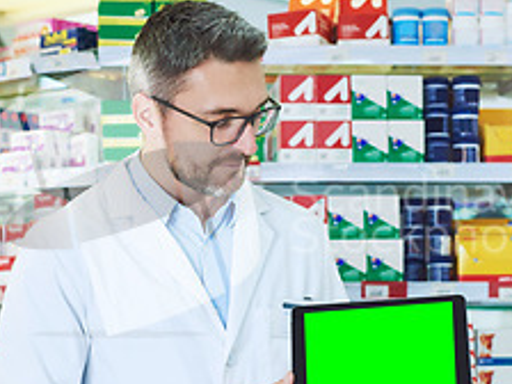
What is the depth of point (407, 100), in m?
4.289
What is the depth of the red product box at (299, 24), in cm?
432.8
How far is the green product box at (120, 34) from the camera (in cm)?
434.4
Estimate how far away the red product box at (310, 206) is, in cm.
424.2
